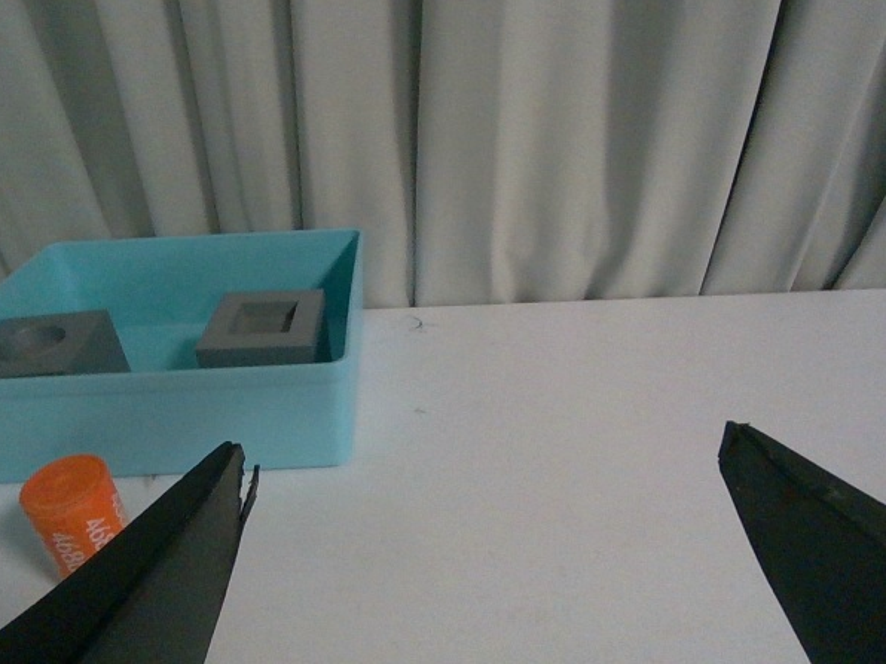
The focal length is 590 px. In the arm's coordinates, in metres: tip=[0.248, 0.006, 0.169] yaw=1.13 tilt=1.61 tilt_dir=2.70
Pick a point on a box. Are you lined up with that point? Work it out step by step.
Box: at (31, 433)
Going straight down, the gripper lands: below the picture
Offset right in the picture ≈ -0.282 m
Offset up in the picture ≈ 0.249 m
Picture right, in the arm's axes = (cos(yaw), sin(yaw)) = (cos(1.13), sin(1.13)) = (0.427, 0.904)
Picture up, in the arm's axes = (-sin(yaw), cos(yaw)) = (-0.904, 0.427)
Move = offset right * picture right + offset up * picture up = -0.282 * (0.427, 0.904) + 0.249 * (-0.904, 0.427) = (-0.346, -0.149) m
Target = tip + move = (0.248, 0.006) + (-0.346, -0.149) = (-0.098, -0.143) m
Length of the move = sqrt((-0.346)^2 + (-0.149)^2) = 0.377 m
Lined up (within 0.02 m)? 0.377 >= 0.02, so no
